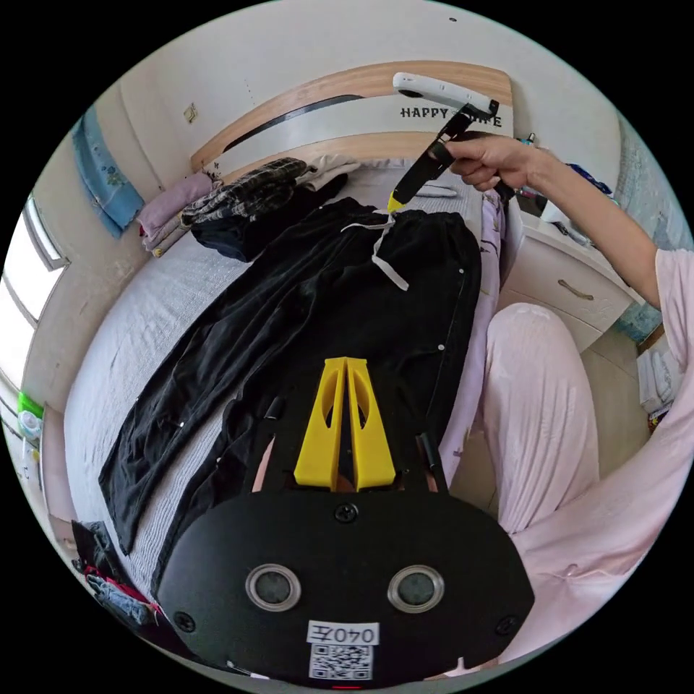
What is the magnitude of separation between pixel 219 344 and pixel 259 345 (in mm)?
168

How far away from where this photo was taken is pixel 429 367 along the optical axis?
12.99 inches

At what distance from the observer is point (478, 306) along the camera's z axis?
15.33 inches

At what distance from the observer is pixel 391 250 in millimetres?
463

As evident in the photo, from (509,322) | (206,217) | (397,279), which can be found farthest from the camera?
(206,217)

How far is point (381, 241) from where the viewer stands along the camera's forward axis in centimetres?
48.5

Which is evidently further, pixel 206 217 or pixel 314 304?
pixel 206 217

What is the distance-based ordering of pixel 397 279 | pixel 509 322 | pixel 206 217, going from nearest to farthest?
pixel 509 322 < pixel 397 279 < pixel 206 217

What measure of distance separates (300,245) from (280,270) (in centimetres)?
10.6

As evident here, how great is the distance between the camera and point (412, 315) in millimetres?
382

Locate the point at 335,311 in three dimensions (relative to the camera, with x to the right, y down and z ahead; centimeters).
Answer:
(-3.4, -8.4, 40.8)

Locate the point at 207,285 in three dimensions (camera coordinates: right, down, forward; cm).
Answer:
(-58.0, -26.8, 67.6)

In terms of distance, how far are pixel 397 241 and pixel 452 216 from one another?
229 mm

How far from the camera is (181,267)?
918mm

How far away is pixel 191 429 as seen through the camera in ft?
1.15

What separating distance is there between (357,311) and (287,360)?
6.54 inches

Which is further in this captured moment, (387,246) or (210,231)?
(210,231)

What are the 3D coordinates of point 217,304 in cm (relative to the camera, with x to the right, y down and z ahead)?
(-40.8, -14.6, 53.5)

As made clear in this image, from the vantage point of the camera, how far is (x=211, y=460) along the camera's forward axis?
0.979ft

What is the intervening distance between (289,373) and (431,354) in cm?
25.5

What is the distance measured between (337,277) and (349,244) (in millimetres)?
131

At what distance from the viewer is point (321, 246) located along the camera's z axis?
1.842 feet

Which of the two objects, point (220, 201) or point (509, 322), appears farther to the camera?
point (220, 201)
